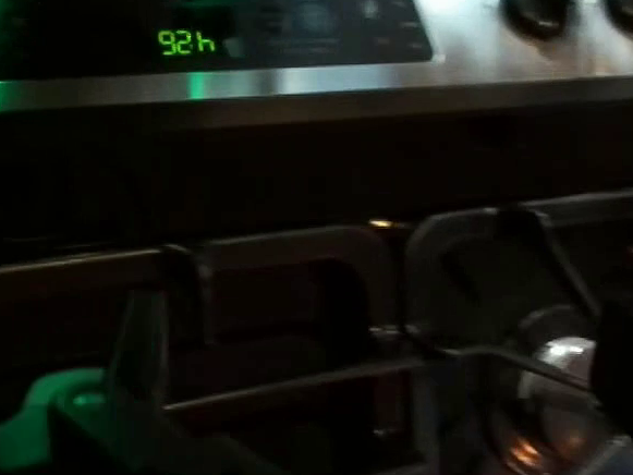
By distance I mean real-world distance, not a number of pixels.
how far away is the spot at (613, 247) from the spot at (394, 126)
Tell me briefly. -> My estimate is 14.6 centimetres.
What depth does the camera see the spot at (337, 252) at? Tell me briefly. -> The spot at (337, 252) sits about 37.5 centimetres away.
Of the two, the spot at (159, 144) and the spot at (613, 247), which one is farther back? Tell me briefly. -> The spot at (613, 247) is further.
